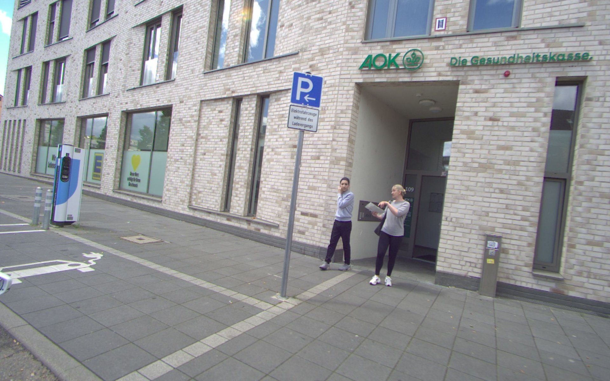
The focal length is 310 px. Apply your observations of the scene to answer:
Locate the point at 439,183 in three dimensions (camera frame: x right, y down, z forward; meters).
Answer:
(4.73, -0.53, 11.14)

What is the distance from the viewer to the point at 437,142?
36.4 feet

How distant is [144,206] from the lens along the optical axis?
38.2ft

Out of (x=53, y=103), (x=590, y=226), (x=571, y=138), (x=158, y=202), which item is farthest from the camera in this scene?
(x=53, y=103)

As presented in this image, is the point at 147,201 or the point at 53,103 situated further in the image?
the point at 53,103

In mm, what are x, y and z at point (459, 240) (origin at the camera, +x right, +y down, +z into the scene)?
(2857, 744, 5842)

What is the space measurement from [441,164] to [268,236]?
6.95 m

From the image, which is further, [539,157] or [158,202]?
[158,202]

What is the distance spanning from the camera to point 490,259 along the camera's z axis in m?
5.46

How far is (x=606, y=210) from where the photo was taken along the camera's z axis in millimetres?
4990

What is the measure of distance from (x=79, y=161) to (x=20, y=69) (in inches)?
823

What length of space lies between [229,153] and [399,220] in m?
5.63

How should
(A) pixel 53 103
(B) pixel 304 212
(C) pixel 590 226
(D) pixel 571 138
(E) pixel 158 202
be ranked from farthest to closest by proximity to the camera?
1. (A) pixel 53 103
2. (E) pixel 158 202
3. (B) pixel 304 212
4. (D) pixel 571 138
5. (C) pixel 590 226

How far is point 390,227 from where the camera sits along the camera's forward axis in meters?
5.32

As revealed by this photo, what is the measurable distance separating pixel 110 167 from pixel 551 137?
1500 cm

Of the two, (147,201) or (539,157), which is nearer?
(539,157)

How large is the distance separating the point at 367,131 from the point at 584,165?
12.9 ft

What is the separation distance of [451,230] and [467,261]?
0.59 meters

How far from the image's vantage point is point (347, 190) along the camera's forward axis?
5.92 metres

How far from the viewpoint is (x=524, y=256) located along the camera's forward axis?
5423mm

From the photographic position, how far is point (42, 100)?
1918cm

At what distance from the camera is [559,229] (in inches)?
214

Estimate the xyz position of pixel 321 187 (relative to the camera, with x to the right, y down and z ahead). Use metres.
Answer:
(0.33, -0.25, 6.99)
